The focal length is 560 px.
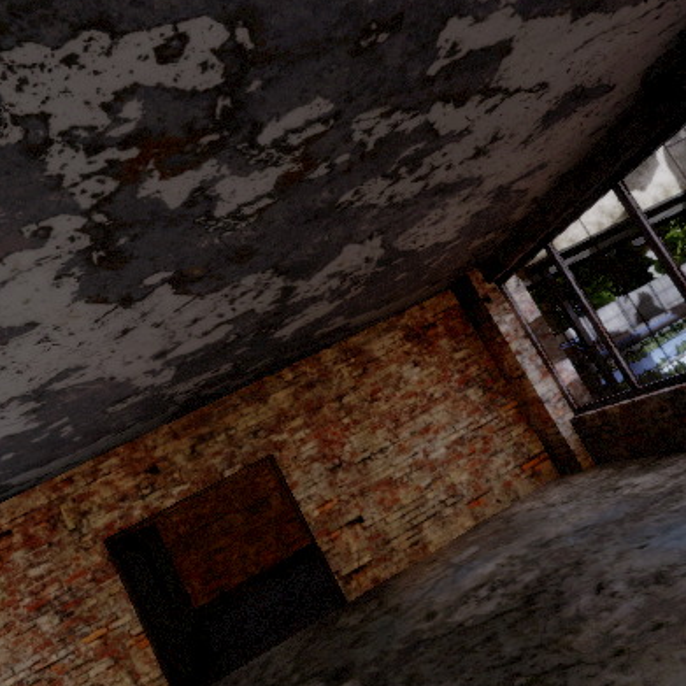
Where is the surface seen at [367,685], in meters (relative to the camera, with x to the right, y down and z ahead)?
(0.19, 2.75, 4.32)

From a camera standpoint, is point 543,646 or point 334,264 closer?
point 543,646

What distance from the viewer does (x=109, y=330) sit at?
12.6ft

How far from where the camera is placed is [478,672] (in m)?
3.65

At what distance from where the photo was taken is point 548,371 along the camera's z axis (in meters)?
8.03

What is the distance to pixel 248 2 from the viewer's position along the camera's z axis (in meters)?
2.03

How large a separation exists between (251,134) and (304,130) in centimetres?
32

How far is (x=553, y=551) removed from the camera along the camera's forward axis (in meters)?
5.21

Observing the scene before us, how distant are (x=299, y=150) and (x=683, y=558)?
3.64 metres

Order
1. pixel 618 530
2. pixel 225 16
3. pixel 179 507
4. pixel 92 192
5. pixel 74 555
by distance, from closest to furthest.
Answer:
pixel 225 16 < pixel 92 192 < pixel 618 530 < pixel 74 555 < pixel 179 507

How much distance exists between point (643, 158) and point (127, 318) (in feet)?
15.8

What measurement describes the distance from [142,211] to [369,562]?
5.97m

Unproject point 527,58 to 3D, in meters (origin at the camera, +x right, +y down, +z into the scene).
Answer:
(1.06, -1.64, 3.44)

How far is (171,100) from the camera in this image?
7.35ft

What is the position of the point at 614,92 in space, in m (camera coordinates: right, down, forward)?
(2.13, -1.96, 4.68)

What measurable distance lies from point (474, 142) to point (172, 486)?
5.51 meters

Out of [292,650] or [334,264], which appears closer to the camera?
[334,264]

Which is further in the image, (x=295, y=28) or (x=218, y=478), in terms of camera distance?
(x=218, y=478)

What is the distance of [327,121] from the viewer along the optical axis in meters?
2.94

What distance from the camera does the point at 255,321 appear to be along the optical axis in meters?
5.33

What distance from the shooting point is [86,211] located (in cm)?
257

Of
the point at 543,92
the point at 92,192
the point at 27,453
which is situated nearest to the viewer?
the point at 92,192

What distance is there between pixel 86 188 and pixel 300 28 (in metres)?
1.10
